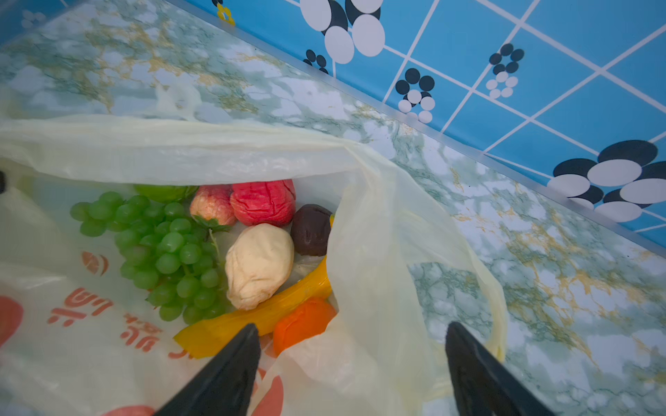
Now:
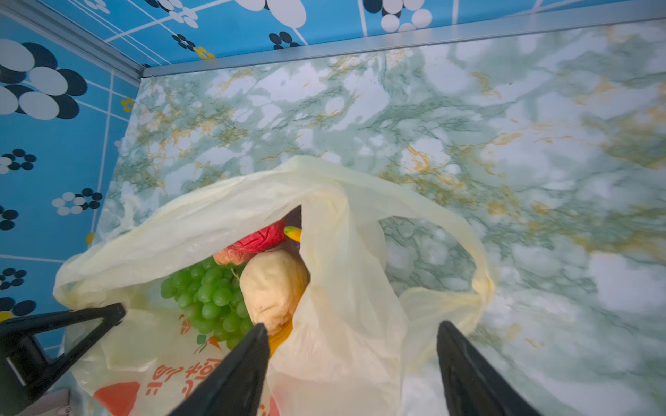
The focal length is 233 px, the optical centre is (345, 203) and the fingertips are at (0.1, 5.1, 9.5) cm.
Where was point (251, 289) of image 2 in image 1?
[253, 253]
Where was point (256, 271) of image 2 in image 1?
[262, 238]
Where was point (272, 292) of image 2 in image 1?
[274, 264]
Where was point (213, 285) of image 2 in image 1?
[183, 237]
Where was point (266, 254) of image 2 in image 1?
[274, 228]
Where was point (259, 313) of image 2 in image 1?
[249, 281]
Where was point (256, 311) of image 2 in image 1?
[245, 278]
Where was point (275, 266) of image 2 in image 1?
[282, 242]
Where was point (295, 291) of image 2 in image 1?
[289, 273]
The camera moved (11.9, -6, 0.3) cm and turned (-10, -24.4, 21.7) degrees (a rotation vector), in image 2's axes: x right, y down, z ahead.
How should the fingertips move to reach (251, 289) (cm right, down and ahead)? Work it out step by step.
Same point in image 1: (253, 253)
Lens distortion: small
Corrected for the turn = (253, 253) rotated by (10, 24.4, -21.7) degrees = (371, 220)
Shift in x = 371 - 251 = 120 px
Pixels from centre = 371 - 345 = 26 px
Depth = (focal length * move right - pixels from centre * move ahead) / shift = (233 * 11.9 - 26 * 0.3) / 120 = (2772.7 - 7.8) / 120 = 2764.9 / 120 = 23.0 cm
Right of the camera ~ -9.3 cm
Down from the camera ~ 8.0 cm
From the fingertips = (right, down, depth) - fingertips = (-9.3, 8.0, 23.0) - (0.1, 5.1, 9.5) = (-9.4, 2.9, 13.5) cm
Is that point where the fingertips would close? no
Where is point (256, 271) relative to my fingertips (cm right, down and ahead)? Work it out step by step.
Same point in image 1: (262, 238)
Lens distortion: small
Corrected for the turn = (262, 238) rotated by (10, 24.4, -21.7) degrees = (373, 205)
Shift in x = 373 - 256 = 117 px
Pixels from centre = 373 - 345 = 28 px
Depth = (focal length * move right - pixels from centre * move ahead) / shift = (233 * 11.9 - 28 * 0.3) / 117 = (2772.7 - 8.4) / 117 = 2764.3 / 117 = 23.6 cm
Right of the camera ~ -9.1 cm
Down from the camera ~ 6.4 cm
From the fingertips = (right, down, depth) - fingertips = (-9.1, 6.4, 23.6) - (0.1, 5.1, 9.5) = (-9.2, 1.3, 14.1) cm
Is that point where the fingertips would close? no
